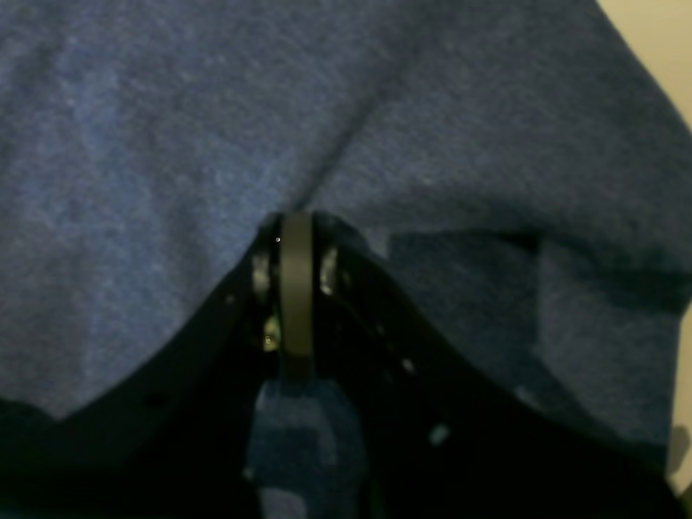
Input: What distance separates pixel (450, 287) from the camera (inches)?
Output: It's about 5.4 inches away.
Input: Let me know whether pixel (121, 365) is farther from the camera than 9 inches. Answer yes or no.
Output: No
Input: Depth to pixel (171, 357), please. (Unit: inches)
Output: I'd say 2.5 inches.
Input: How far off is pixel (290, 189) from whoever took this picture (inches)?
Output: Close to 5.2 inches.
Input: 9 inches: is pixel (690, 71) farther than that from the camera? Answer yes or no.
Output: No
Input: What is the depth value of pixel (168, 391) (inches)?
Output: I'd estimate 2.3 inches.
